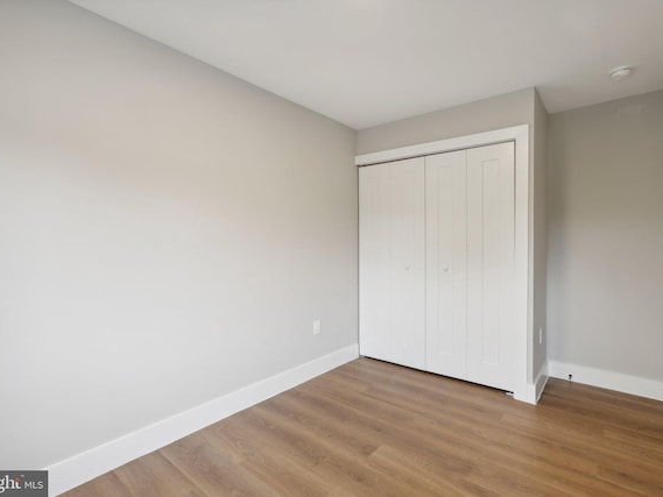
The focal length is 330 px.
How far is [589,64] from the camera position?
2134 millimetres

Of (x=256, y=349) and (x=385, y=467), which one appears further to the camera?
(x=256, y=349)

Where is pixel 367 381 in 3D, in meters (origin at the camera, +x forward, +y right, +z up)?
(2.93, 0.32, -1.17)

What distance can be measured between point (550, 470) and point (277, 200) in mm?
2421

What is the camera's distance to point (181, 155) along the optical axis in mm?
2106

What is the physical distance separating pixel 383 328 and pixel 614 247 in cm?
209

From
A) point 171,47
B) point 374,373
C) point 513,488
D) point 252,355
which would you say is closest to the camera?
point 513,488

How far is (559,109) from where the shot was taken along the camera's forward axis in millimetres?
2887

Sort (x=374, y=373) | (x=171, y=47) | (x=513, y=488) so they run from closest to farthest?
(x=513, y=488) → (x=171, y=47) → (x=374, y=373)

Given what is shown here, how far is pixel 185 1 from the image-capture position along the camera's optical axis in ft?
5.46

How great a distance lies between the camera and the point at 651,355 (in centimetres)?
255

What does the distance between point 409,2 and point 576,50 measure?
3.78ft

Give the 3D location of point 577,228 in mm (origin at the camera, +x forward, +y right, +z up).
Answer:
(2842, 2132, 171)

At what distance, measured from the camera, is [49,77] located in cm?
163

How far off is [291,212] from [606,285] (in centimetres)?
270

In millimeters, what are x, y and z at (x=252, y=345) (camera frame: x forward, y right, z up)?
(2536, -595, -730)

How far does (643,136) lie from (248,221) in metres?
3.14

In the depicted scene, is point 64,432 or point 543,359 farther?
point 543,359

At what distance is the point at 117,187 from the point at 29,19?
0.81 metres

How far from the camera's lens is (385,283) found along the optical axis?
335 cm

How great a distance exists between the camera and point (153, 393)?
2009mm

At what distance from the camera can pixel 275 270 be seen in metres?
2.69

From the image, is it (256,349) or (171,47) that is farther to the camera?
(256,349)
